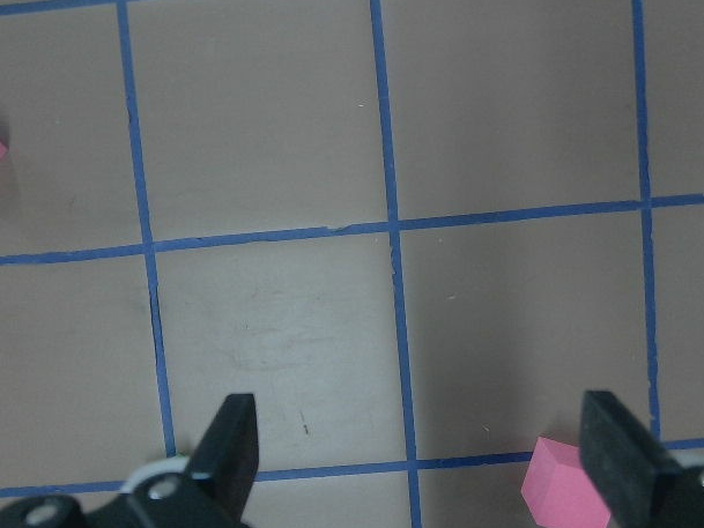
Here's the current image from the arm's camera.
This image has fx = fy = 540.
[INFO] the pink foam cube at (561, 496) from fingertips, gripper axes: 0.142 m to the right, 0.219 m down and 0.279 m forward
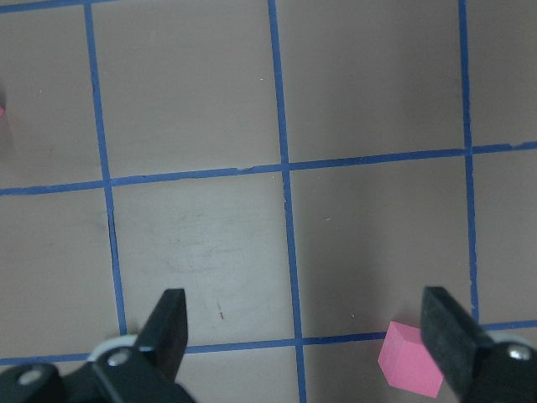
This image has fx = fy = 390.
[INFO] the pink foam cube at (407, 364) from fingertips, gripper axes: 0.142 m to the right, 0.221 m down and 0.277 m forward
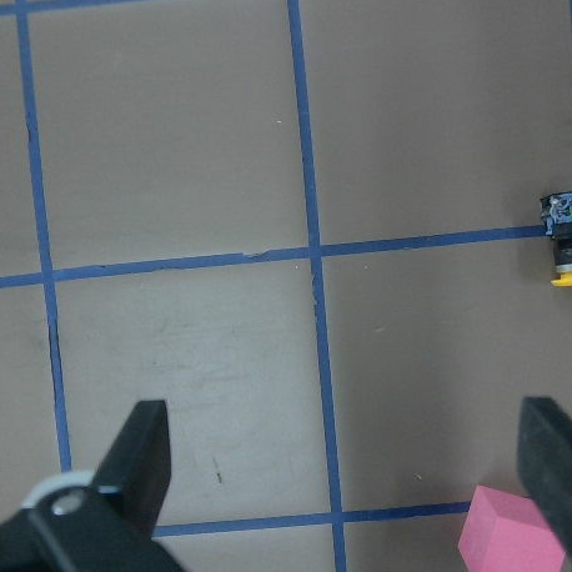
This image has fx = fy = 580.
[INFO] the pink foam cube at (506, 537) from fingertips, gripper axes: 0.145 m to the right, 0.230 m down and 0.262 m forward
